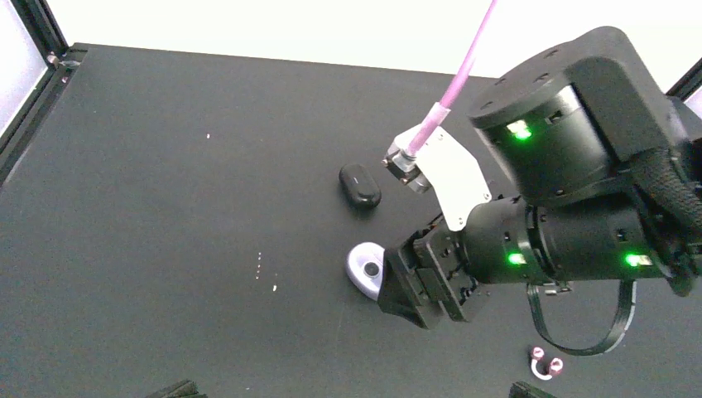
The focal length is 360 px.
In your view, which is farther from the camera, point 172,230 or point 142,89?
point 142,89

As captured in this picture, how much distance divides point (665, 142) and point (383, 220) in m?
0.295

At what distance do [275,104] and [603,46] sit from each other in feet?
1.434

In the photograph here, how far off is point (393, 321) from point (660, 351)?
28.8 centimetres

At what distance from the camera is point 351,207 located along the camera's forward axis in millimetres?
424

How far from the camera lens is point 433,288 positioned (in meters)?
0.233

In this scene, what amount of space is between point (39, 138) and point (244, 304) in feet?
1.054

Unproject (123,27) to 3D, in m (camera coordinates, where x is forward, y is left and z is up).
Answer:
(0.536, 0.347, 0.262)

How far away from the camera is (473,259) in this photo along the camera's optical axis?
8.92 inches

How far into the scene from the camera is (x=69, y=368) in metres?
0.279

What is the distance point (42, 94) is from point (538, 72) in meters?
0.587

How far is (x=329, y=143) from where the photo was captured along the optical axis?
0.484 metres

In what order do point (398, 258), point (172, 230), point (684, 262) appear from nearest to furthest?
point (684, 262) < point (398, 258) < point (172, 230)

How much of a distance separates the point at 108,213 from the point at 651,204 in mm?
437

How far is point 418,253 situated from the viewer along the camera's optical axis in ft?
0.768

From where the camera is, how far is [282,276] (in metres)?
0.356

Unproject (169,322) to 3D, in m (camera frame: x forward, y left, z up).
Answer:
(0.312, 0.161, -0.106)

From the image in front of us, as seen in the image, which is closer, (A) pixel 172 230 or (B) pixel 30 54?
(A) pixel 172 230

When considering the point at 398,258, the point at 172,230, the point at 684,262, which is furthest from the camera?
the point at 172,230

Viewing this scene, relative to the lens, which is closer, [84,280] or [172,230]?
[84,280]

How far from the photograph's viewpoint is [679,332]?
392 millimetres

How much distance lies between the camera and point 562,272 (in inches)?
7.55

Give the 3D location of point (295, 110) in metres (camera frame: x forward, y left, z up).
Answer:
(0.515, 0.084, 0.130)
